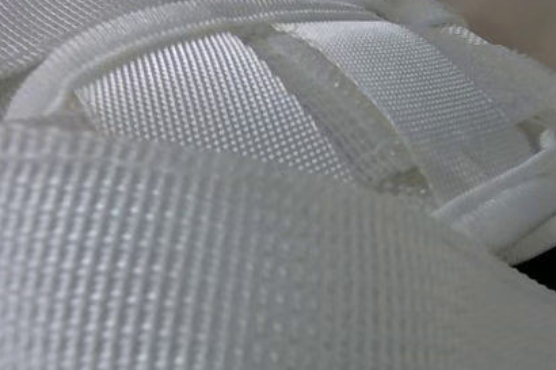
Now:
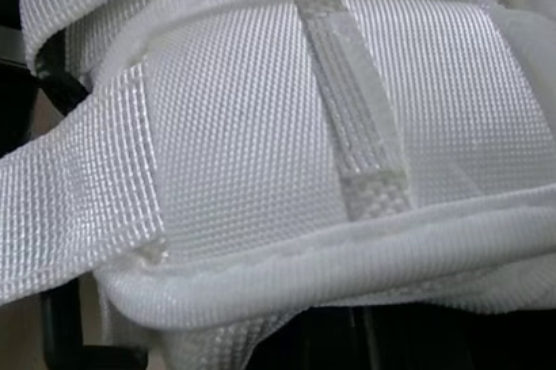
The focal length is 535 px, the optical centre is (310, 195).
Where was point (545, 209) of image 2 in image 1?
moved
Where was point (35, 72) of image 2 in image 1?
moved
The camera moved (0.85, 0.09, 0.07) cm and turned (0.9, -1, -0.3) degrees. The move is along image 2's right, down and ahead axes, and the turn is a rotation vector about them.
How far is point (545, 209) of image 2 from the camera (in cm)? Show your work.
Match in image 1: it moved, so can't triangulate
Depth ≈ 5.8 cm
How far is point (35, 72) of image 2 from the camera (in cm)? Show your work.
Match in image 1: it moved, so can't triangulate
Depth ≈ 8.0 cm
